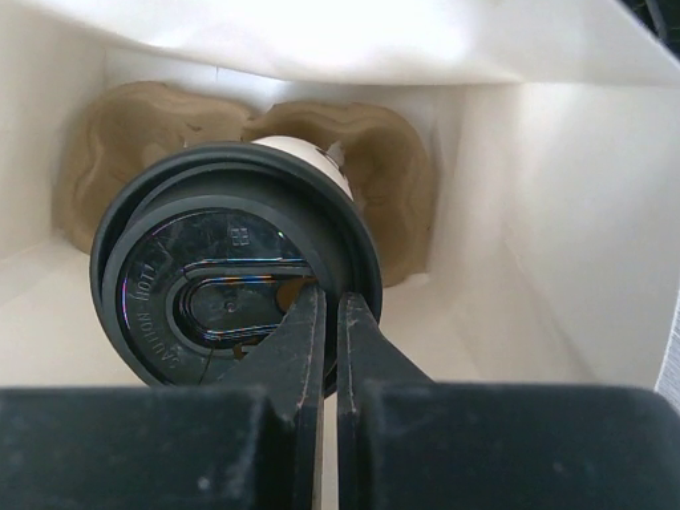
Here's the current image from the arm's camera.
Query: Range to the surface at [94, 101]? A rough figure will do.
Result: 294 millimetres.
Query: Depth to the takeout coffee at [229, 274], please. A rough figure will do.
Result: 141 millimetres.
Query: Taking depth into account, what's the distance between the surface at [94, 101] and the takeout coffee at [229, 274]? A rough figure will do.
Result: 210 millimetres.
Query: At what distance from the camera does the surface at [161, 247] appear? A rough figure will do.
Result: 140 millimetres.
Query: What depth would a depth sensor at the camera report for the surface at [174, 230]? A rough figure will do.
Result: 139 millimetres.
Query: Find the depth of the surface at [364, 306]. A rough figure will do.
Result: 126 millimetres.
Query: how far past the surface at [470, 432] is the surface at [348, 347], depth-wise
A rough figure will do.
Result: 65 millimetres.
